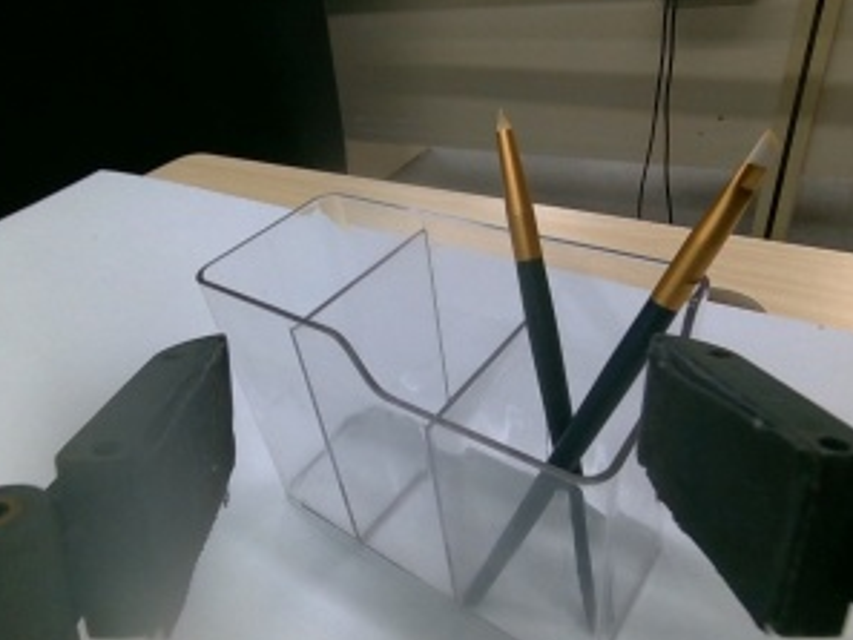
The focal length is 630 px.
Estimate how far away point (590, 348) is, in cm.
17.8
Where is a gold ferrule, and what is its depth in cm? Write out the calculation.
Position in the image: (707, 236)
Endpoints: (663, 306), (754, 163)
Apparent size = sqrt((754 - 663)^2 + (306 - 163)^2) = 169 px
Physical size: about 3.5 cm
Depth = focal length * physical size / apparent size = 630 * 3.5 / 169 = 13.0 cm
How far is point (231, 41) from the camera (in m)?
1.142
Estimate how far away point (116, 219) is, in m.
0.495
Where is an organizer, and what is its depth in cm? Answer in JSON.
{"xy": [366, 297], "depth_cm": 18.1}
